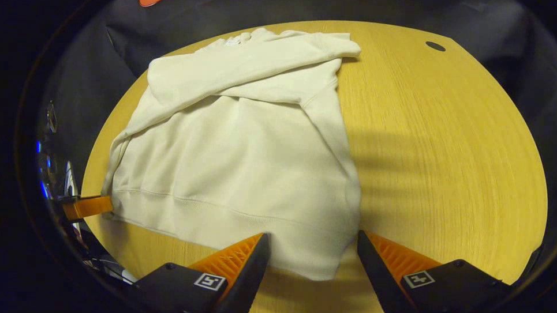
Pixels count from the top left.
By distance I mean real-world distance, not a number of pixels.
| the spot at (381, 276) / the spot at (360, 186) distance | 100 mm |
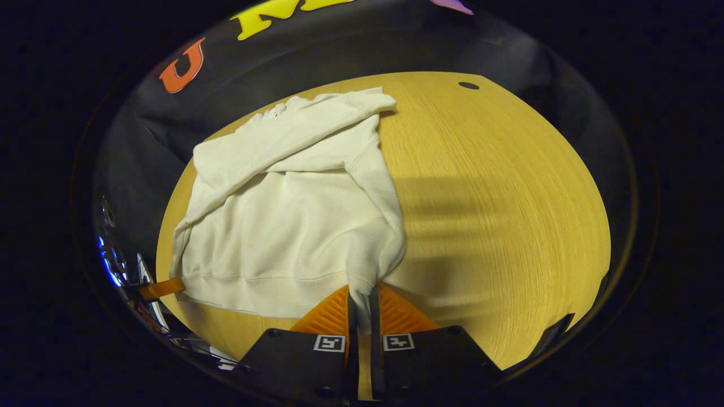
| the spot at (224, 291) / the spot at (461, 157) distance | 368 mm |
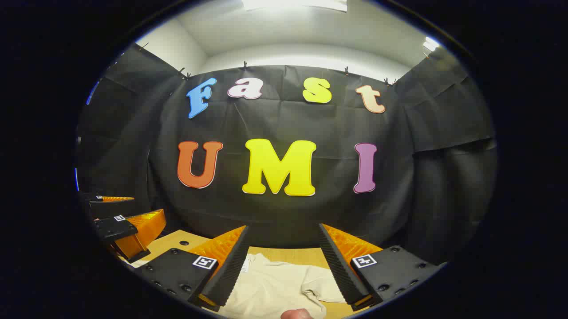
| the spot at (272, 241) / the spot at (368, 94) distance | 1285 mm |
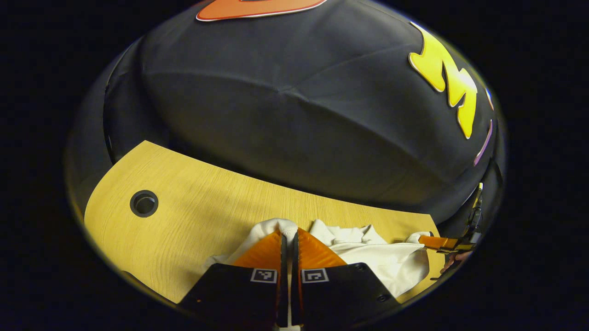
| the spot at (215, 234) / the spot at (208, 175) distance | 123 mm |
